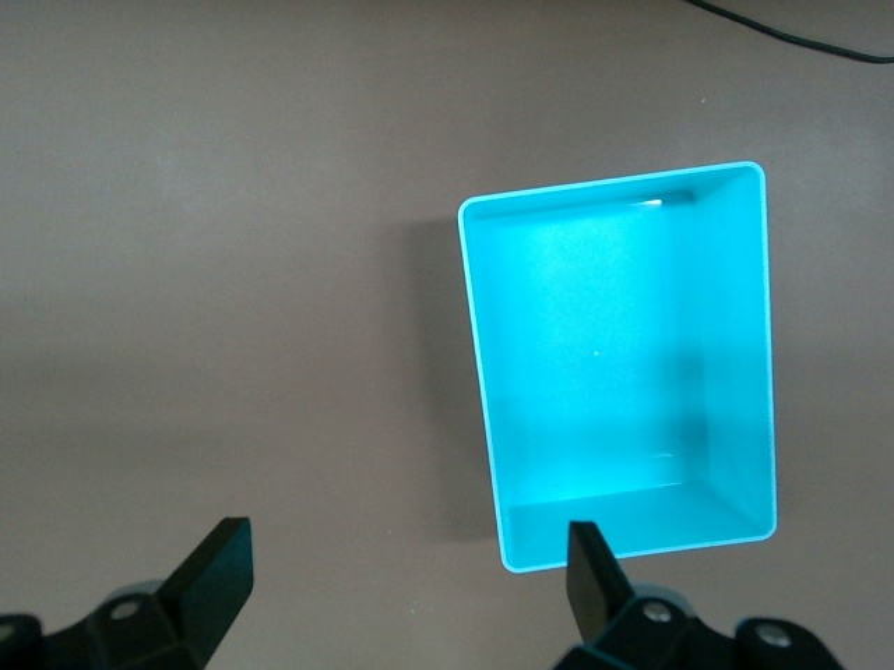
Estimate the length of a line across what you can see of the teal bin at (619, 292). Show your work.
Physical span: about 25.0 cm
Edge pixels: (481, 386), (770, 349)
Span in pixels = sqrt((770 - 481)^2 + (386 - 349)^2) = 291 px
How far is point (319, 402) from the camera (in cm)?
53.8
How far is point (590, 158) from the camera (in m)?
0.50
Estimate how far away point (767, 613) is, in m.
0.57
